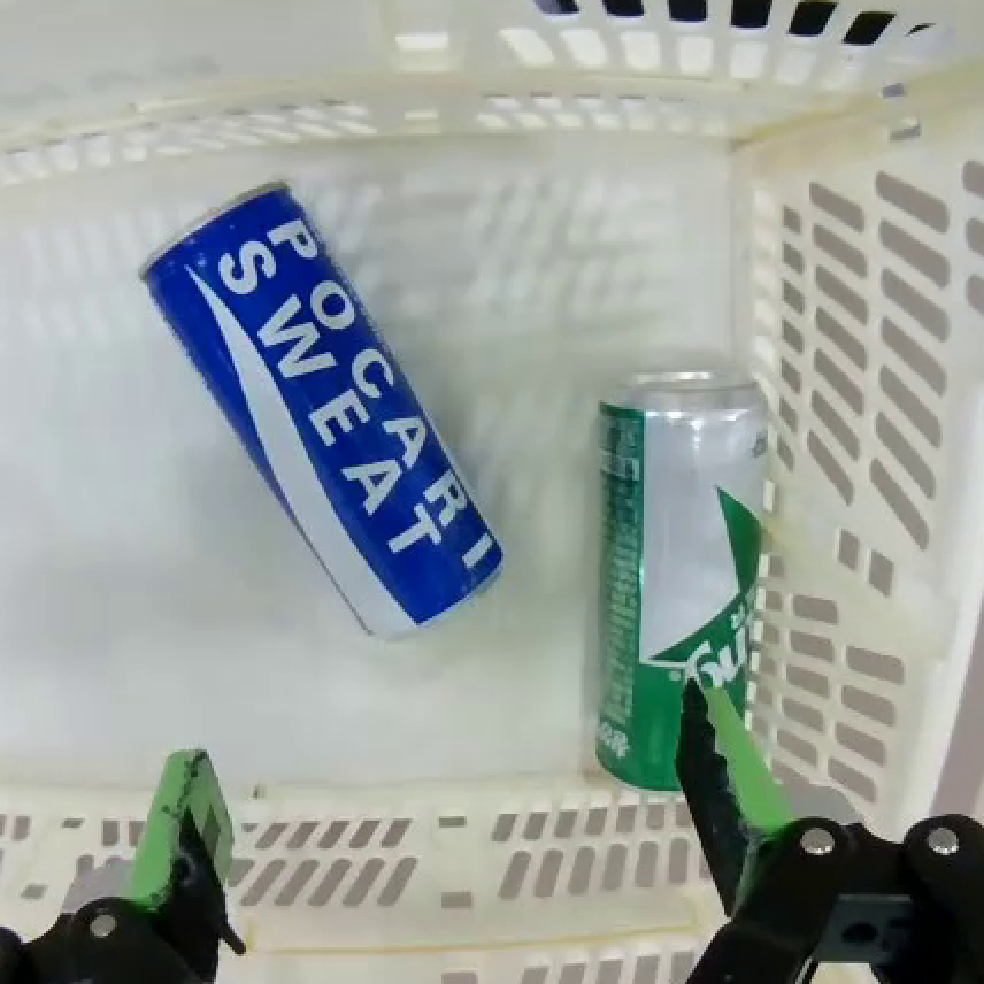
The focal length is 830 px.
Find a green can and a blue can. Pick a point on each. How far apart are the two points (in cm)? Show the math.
Green can: at (683, 433), depth ~ 22.8 cm
Blue can: at (283, 346), depth ~ 21.5 cm
Gap across the image ~ 11.4 cm
Depth gap = 22.8 - 21.5 = 1.3 cm
Straight-line distance = sqrt(gap across the image**2 + depth gap**2) = sqrt(11.4**2 + 1.3**2) = 11.5 cm
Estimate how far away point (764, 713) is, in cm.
25.8
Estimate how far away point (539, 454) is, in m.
0.278
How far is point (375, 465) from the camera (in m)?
0.228
